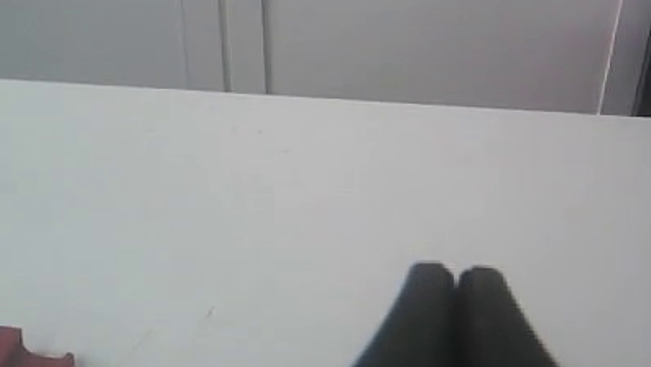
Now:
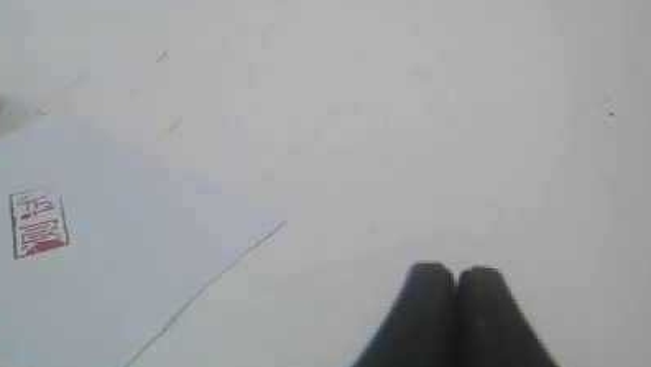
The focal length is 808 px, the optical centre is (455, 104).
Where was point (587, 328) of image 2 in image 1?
out of view
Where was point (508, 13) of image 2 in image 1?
hidden
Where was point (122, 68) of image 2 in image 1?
[177, 326]
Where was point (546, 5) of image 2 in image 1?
[516, 260]
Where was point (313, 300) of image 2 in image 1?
out of view
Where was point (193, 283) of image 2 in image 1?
out of view
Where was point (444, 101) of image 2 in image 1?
hidden
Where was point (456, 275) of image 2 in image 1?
on the gripper
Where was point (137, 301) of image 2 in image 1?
out of view
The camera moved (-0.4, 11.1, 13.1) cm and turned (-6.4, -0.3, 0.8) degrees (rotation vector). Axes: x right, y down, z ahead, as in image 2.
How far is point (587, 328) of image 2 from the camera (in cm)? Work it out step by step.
Same point in image 1: out of view, so can't triangulate
Estimated depth ≈ 31.0 cm
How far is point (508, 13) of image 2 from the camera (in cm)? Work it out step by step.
Same point in image 1: hidden, so can't triangulate
Estimated depth ≈ 49.4 cm
